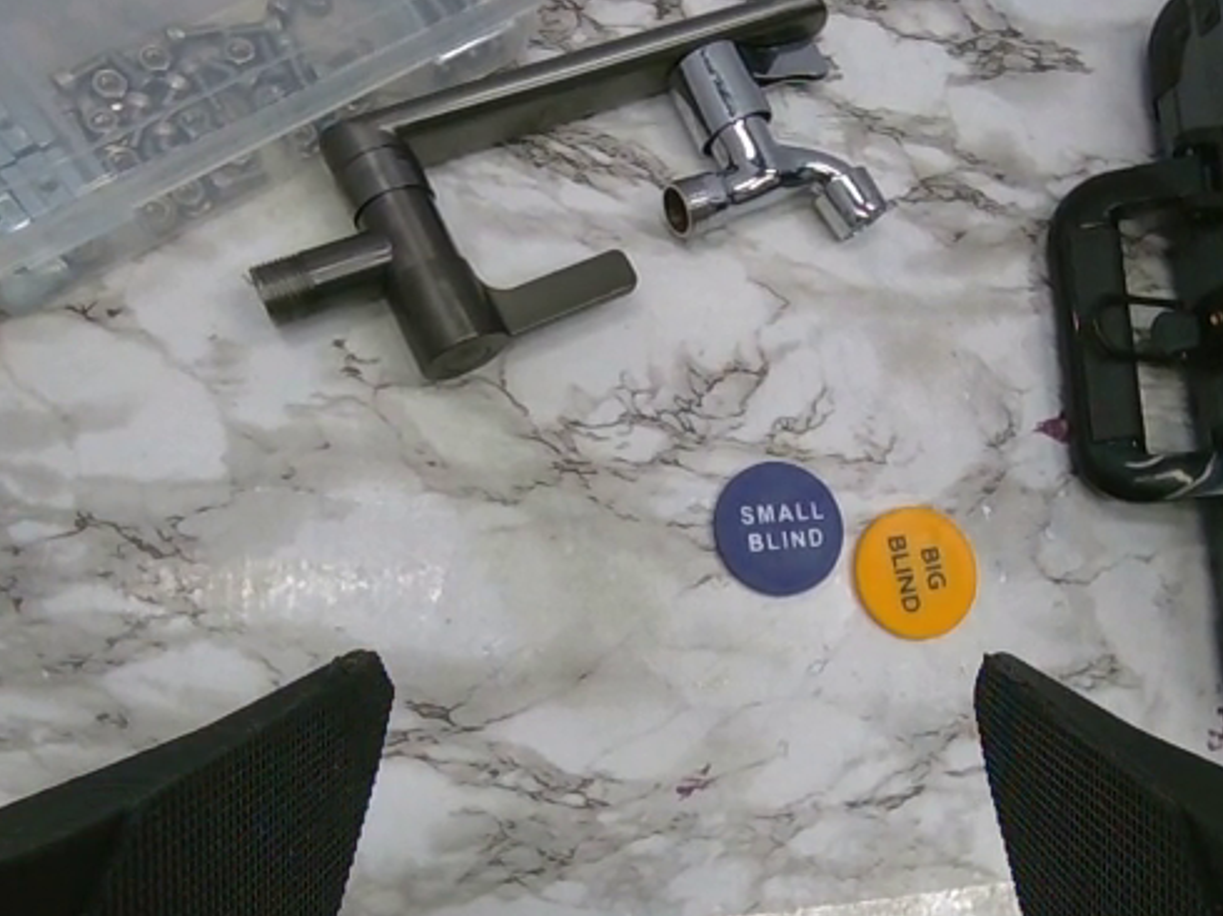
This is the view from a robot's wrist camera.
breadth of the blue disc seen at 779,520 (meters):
0.05
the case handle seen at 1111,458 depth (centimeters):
37
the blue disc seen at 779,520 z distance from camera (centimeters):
35
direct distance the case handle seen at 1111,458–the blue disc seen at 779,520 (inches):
5
